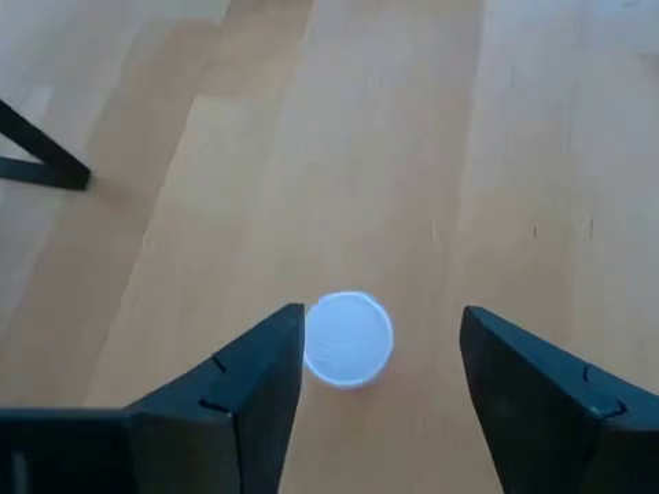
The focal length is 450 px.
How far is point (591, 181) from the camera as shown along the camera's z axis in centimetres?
19.5

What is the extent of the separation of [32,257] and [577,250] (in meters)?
0.250

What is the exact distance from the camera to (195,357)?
190 mm

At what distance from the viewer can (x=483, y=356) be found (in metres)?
0.090

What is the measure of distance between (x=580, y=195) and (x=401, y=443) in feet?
0.433

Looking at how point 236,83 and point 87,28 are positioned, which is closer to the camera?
point 236,83

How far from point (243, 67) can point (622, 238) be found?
0.203 meters

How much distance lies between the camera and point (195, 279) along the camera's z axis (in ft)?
0.663

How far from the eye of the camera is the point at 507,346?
0.080 metres

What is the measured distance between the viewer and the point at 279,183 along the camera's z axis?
214 millimetres

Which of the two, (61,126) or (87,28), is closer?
(61,126)

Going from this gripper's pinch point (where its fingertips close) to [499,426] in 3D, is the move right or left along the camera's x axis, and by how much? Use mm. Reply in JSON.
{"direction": "right", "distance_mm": 19}

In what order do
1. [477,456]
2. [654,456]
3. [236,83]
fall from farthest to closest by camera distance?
[236,83], [477,456], [654,456]

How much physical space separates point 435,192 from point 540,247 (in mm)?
51

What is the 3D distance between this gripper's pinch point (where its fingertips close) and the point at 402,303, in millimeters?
80

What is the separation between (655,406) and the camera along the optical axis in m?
0.058

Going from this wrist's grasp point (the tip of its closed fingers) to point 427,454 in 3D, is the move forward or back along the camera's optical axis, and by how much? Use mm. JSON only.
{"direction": "forward", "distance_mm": 57}

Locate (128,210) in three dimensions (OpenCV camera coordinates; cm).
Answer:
(-9.8, -1.8, 21.9)

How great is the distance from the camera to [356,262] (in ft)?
0.642

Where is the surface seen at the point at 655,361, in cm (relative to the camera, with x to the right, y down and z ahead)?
(12.7, 4.5, 16.7)

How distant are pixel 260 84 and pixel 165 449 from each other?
222 mm

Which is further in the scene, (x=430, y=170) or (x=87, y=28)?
(x=87, y=28)

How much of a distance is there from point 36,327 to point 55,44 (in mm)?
168

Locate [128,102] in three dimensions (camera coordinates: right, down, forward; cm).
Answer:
(-10.8, -7.8, 24.3)

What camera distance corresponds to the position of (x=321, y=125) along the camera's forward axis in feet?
0.731

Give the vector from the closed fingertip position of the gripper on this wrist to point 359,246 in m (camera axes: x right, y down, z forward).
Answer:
(-0.001, -0.020, 0.089)

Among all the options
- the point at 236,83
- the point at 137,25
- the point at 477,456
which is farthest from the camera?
the point at 137,25
